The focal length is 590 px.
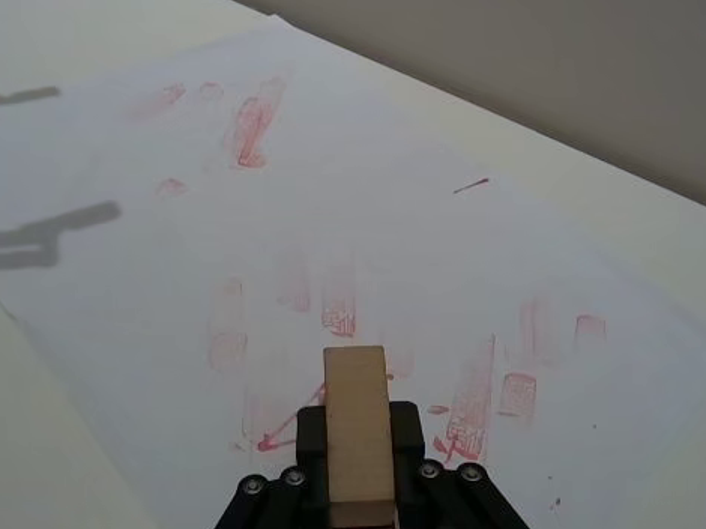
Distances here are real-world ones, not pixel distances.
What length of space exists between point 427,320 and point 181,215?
11.0 cm

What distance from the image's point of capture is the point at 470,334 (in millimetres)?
231

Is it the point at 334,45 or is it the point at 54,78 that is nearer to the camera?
the point at 54,78

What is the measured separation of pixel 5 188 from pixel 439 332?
188 mm

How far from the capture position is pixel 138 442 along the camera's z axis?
19.2cm

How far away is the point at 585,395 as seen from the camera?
0.222 metres

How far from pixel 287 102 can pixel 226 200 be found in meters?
0.073

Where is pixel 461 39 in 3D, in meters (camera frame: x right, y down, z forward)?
(0.061, -0.126, 0.334)

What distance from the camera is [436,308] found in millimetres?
235

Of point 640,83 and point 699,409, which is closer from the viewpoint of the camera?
point 699,409

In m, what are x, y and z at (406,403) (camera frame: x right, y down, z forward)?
(0.015, 0.039, 0.165)

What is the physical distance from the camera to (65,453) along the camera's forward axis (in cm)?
18.9

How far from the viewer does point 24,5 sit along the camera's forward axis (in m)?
0.317

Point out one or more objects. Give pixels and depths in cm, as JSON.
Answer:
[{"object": "stamp", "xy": [358, 423], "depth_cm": 15.9}]

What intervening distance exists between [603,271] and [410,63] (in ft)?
0.568

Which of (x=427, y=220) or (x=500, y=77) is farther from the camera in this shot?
(x=500, y=77)

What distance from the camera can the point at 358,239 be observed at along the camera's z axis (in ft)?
0.821

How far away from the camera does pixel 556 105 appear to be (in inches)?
13.13
